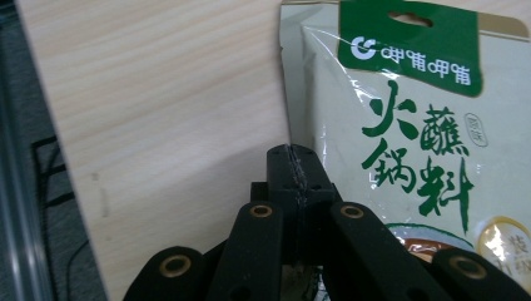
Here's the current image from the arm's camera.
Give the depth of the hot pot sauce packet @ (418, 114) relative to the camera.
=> about 13.3 cm
